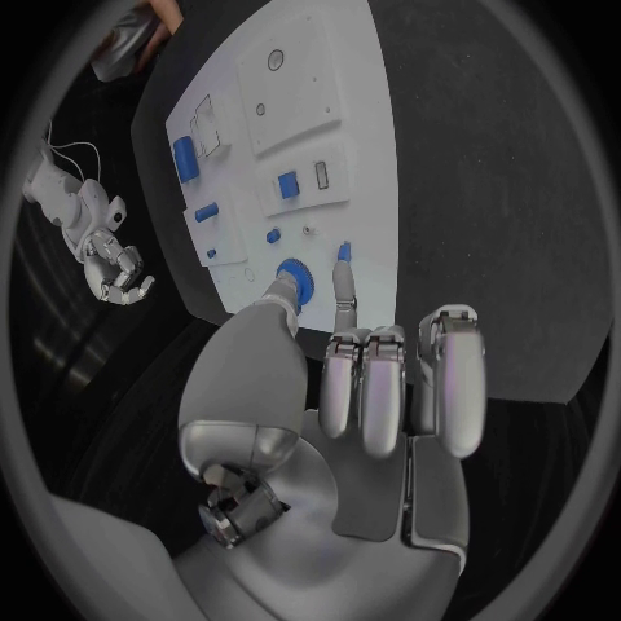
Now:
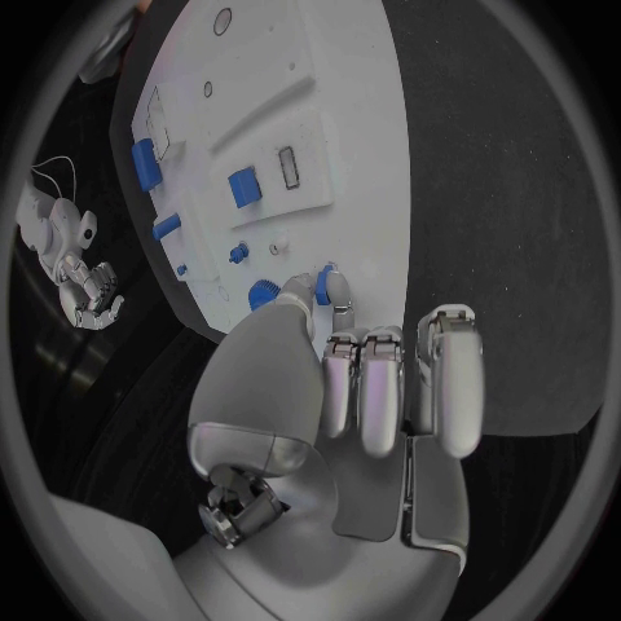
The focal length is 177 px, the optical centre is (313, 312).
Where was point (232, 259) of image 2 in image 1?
[268, 240]
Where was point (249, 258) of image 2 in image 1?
[280, 240]
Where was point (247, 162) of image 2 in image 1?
[290, 168]
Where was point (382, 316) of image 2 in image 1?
[381, 280]
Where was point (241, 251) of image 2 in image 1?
[275, 234]
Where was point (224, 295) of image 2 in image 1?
[249, 276]
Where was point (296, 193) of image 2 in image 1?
[325, 192]
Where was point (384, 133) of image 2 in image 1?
[382, 158]
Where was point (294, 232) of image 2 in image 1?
[320, 219]
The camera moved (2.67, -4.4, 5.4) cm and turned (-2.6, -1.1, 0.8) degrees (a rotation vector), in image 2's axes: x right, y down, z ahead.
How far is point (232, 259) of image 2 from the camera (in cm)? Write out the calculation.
Same point in image 1: (268, 240)
Lens distortion: too large to triangulate
Depth by eye ≈ 16.8 cm
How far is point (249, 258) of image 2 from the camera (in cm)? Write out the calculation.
Same point in image 1: (280, 240)
Lens distortion: too large to triangulate
Depth by eye ≈ 18.3 cm
